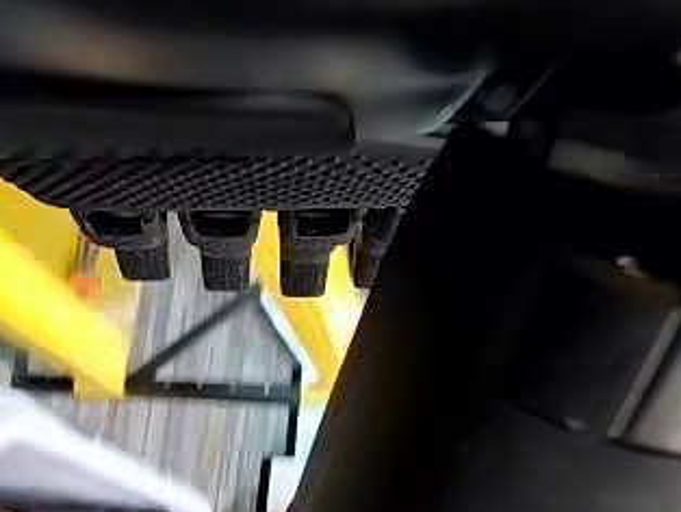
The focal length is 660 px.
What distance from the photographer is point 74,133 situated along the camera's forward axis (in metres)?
0.062

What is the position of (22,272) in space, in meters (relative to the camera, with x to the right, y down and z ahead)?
(-0.372, 0.020, 0.740)

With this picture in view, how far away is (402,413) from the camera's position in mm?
63

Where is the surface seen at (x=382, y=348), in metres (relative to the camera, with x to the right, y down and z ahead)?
(0.004, 0.010, 0.066)

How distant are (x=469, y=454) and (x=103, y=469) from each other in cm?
45.0

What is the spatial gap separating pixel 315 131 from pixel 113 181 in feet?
0.150

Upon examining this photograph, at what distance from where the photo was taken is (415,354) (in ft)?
0.206

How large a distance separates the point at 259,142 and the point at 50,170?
44 millimetres

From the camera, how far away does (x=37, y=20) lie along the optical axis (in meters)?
0.050

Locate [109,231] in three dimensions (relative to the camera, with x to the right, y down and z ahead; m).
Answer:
(-0.051, -0.005, 0.141)

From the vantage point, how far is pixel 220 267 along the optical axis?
16.4 cm

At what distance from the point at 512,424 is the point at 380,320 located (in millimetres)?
17

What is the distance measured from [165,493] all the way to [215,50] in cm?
57.0

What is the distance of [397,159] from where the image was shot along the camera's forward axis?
8.5 cm

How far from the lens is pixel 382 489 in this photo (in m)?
0.065

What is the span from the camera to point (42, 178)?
0.310 ft

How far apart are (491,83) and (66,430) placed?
399 millimetres

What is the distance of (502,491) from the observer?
0.060 meters
